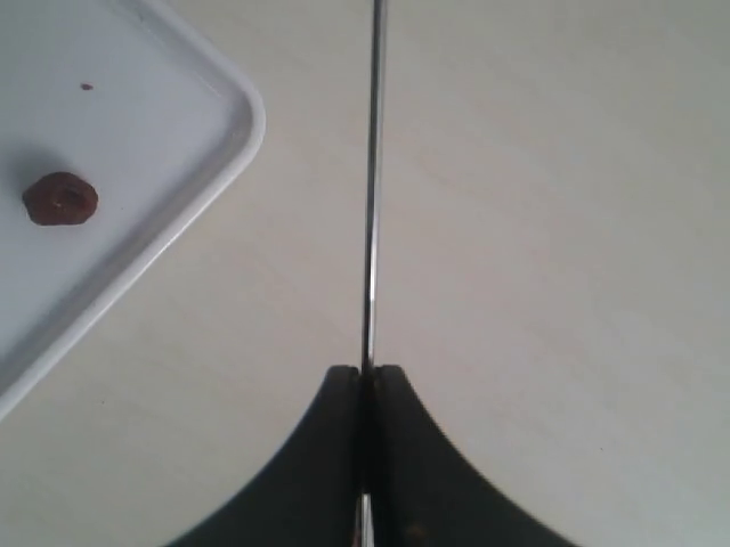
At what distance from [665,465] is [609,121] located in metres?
0.18

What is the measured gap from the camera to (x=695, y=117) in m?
0.31

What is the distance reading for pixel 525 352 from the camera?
0.911 feet

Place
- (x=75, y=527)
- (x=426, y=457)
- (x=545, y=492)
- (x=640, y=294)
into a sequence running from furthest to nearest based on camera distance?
1. (x=640, y=294)
2. (x=545, y=492)
3. (x=75, y=527)
4. (x=426, y=457)

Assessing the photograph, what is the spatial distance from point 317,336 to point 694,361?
0.19m

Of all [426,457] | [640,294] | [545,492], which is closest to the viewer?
[426,457]

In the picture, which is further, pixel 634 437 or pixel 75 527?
pixel 634 437

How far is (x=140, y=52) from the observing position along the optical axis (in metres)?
0.28

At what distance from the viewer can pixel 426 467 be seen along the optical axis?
0.08 m

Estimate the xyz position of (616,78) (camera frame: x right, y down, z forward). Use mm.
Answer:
(138, -95, 308)

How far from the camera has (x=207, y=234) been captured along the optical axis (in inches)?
10.54

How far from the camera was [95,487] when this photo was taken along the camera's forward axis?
24.5 cm

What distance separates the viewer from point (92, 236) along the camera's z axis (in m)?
0.26

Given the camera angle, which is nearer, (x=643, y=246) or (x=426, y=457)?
(x=426, y=457)

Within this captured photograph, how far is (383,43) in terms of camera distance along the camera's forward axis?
0.964 feet

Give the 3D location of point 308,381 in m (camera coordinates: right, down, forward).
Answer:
(-0.026, 0.060, 0.263)

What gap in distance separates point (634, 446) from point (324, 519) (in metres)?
0.26

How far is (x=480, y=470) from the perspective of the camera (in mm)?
266

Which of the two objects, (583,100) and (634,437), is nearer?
(634,437)

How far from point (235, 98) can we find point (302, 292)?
0.333 feet

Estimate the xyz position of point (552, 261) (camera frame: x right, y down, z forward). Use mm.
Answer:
(96, 5, 287)

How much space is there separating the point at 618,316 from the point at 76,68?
11.50 inches

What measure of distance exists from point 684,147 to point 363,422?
28.1 centimetres
